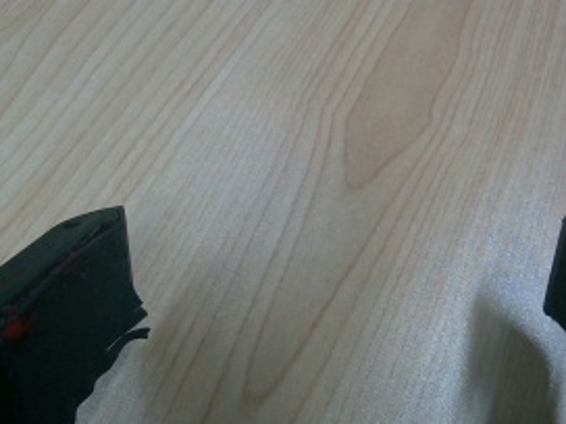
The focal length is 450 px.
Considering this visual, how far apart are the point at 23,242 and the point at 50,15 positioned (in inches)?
3.66

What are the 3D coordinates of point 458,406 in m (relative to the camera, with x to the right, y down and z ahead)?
(0.037, 0.041, 0.093)

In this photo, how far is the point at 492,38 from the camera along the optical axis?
0.485 ft

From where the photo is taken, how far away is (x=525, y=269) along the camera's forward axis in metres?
0.11

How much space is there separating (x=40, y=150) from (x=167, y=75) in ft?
0.14

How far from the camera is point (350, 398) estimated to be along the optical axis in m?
0.10

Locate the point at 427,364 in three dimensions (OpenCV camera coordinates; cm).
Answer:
(3.2, 3.4, 9.8)

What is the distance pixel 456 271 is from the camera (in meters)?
0.11

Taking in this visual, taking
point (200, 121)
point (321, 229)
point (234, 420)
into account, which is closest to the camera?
point (234, 420)

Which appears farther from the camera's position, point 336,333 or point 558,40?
point 558,40

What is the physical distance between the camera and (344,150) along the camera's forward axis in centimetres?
12.8

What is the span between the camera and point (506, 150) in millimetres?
125

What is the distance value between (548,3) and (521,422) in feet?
0.46

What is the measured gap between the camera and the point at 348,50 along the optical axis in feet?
0.48

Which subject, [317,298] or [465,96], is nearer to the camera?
[317,298]

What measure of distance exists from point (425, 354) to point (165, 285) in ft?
0.21

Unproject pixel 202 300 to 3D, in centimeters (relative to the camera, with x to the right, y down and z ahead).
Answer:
(-1.9, 2.1, 10.8)

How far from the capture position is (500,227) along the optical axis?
0.11 meters

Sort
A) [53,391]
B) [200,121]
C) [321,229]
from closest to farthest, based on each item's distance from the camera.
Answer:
[53,391] → [321,229] → [200,121]

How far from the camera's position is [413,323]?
0.10m

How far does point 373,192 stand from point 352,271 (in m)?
0.02
